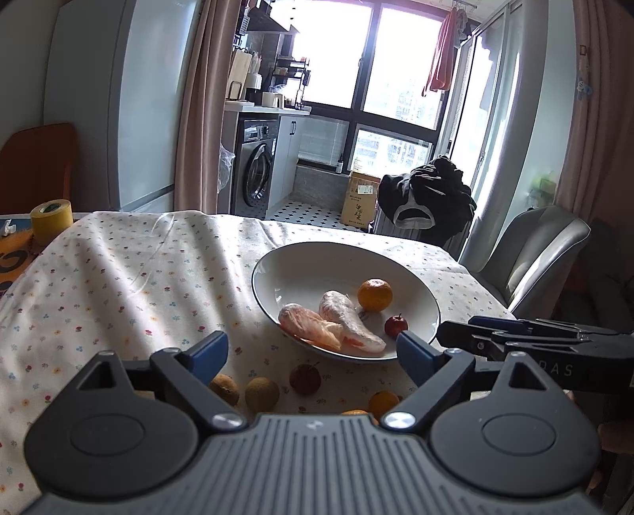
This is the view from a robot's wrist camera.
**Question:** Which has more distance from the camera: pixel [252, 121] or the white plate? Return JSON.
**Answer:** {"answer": "pixel [252, 121]"}

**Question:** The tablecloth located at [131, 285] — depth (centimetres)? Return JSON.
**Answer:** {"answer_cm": 29.3}

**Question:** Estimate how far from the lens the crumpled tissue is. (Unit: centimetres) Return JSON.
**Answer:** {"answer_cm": null}

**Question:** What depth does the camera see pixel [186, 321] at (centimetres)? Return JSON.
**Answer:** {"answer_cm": 27.4}

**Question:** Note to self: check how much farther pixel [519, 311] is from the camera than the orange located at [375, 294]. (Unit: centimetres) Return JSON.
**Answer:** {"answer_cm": 50.1}

